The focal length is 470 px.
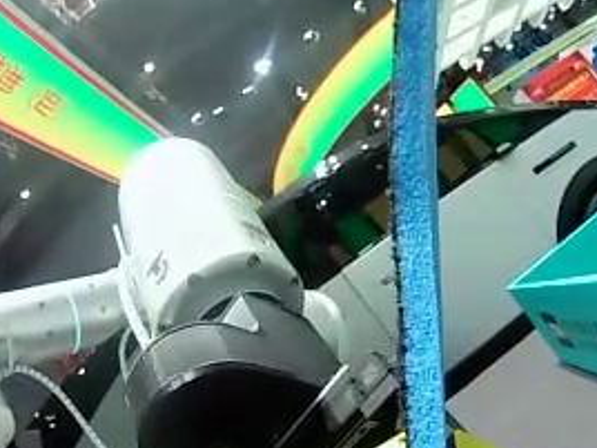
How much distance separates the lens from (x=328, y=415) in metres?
0.187

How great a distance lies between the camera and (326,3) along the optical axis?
21.229ft

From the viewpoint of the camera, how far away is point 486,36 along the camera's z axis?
266.57 inches

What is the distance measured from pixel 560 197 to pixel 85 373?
325.3 cm

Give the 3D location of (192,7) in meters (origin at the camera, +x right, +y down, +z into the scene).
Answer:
(-1.527, -2.783, 5.667)

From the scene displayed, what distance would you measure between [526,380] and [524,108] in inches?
92.19

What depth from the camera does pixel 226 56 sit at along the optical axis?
6559 mm

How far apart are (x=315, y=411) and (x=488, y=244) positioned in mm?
2467

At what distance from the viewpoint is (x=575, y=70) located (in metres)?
6.080

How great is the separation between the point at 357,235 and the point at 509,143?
103.7cm

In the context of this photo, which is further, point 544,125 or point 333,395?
point 544,125

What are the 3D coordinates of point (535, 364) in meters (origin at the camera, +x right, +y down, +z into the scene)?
(0.376, 0.227, 0.667)

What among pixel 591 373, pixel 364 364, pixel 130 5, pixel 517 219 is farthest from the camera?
pixel 130 5

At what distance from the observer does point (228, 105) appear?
7190 mm

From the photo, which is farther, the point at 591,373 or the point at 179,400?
the point at 591,373

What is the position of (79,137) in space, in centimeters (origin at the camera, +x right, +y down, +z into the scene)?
(-290.4, -113.2, 561.6)

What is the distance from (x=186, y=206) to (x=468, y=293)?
2.376 meters

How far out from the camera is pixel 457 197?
2.510 m

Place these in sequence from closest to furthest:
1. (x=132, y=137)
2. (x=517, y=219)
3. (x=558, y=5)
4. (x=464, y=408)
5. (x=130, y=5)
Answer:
1. (x=464, y=408)
2. (x=517, y=219)
3. (x=130, y=5)
4. (x=132, y=137)
5. (x=558, y=5)

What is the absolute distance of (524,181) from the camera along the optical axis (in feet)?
7.991

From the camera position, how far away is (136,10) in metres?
5.354

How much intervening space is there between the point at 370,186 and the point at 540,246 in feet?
3.420

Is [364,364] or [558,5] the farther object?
[558,5]
